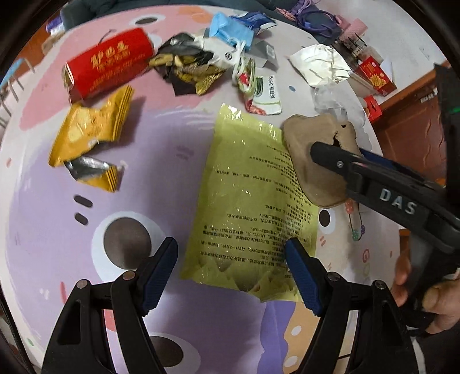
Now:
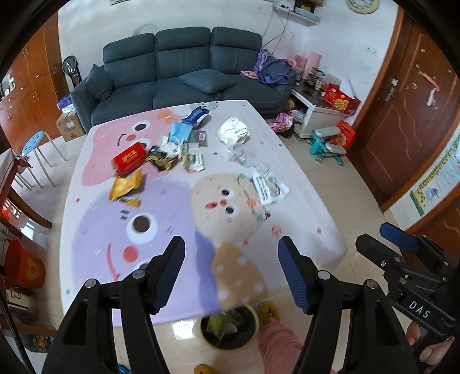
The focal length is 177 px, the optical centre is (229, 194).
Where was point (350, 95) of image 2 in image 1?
[390, 77]
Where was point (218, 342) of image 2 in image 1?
hidden
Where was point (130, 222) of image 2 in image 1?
[99, 233]
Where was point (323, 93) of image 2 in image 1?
[359, 62]
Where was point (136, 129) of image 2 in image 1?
[137, 23]
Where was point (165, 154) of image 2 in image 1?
[208, 55]
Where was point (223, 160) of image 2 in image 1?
[307, 106]
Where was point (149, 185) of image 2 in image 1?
[147, 129]
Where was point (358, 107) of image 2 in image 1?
[392, 92]
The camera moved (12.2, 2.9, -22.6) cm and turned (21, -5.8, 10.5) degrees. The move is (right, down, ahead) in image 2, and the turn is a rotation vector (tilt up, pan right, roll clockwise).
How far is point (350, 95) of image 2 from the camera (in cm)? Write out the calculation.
In image 1: (390, 77)
Lens distortion: too large to triangulate
Depth by eye ≈ 121.2 cm
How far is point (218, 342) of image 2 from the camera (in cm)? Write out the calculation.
In image 1: hidden, so can't triangulate
Depth by eye ≈ 55.6 cm
